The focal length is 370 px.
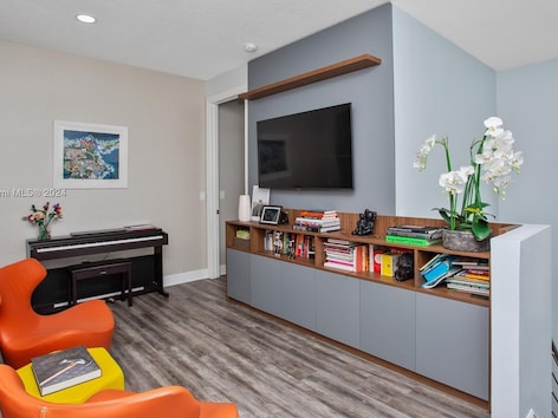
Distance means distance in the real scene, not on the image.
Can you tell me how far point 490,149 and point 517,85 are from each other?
341 cm

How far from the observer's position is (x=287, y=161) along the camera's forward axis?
3.73 meters

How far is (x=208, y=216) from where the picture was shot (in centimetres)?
516

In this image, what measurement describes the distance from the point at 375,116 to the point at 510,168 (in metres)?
1.21

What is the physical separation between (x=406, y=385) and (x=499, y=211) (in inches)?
134

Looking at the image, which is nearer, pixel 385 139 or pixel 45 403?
pixel 45 403

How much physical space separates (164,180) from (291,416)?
11.3 ft

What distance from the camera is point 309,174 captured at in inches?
139

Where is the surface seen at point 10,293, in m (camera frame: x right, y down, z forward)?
(-1.74, 0.54, 2.49)

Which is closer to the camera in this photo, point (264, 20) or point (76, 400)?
point (76, 400)

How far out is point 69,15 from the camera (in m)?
3.14

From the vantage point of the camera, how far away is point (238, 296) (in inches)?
156

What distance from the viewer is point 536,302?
2.09m

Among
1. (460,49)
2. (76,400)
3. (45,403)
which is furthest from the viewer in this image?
(460,49)

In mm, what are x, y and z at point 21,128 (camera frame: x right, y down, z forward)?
(-2612, -831, 3830)

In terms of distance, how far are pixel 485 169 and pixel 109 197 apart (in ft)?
12.9

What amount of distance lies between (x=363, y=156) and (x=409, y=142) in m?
0.39

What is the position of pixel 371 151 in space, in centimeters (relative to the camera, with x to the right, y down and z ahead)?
(78, -49, 306)

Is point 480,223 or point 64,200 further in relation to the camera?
point 64,200

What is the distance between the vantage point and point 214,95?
490cm

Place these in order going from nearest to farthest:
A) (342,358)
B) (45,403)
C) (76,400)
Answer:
(45,403)
(76,400)
(342,358)

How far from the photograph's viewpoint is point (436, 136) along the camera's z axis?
3.41 metres

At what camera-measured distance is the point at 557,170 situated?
4.35 m
